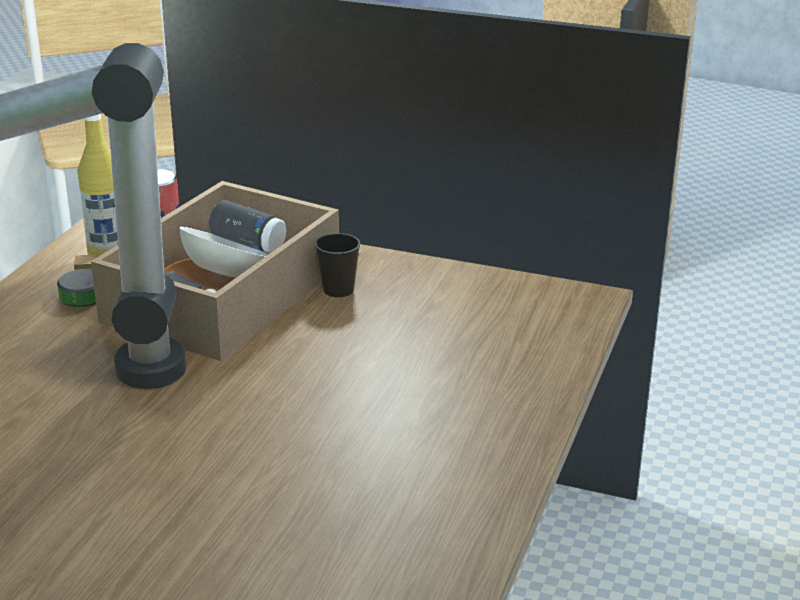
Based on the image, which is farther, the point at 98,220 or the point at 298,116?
the point at 298,116

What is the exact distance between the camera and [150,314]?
2.066 m

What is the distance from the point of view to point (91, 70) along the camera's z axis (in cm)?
192.5

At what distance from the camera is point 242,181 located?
298.9 centimetres

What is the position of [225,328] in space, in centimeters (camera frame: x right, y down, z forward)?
(-28.7, 4.7, 218.7)

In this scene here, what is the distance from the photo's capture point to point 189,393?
2.115 meters

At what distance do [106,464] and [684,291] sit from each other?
2332mm

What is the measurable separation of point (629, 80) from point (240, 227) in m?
0.816

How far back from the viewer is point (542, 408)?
2.083 metres

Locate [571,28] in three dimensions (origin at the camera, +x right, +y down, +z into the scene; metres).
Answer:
(0.331, -0.524, 2.564)

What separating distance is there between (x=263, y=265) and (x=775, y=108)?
346.5 cm

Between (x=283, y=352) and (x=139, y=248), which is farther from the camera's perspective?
(x=283, y=352)

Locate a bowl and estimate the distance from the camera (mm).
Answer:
(219, 253), 2261 mm

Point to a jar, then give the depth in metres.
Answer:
(247, 226), 2.344 metres

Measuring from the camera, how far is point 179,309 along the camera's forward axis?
2.195 meters

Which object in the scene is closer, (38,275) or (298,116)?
(38,275)

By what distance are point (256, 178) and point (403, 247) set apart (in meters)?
0.367

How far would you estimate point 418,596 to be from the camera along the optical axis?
5.594 feet

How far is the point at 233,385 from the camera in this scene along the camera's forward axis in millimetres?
2136
